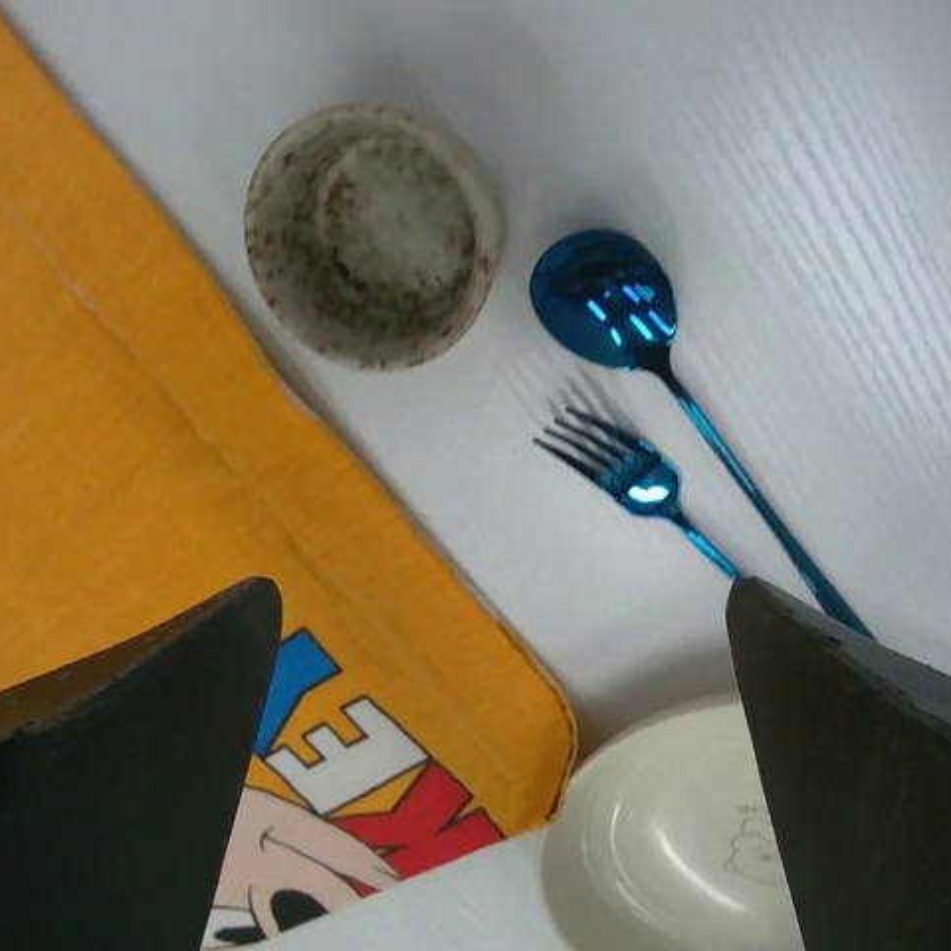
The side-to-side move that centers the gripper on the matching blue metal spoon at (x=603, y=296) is 0.028 metres to the right.
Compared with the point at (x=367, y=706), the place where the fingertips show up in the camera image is higher.
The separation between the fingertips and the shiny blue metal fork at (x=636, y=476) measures 0.129 metres.
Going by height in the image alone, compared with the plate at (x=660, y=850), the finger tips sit higher.
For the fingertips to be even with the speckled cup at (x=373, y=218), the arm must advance 0.140 metres.
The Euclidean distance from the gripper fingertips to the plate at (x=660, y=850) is 0.252 metres.
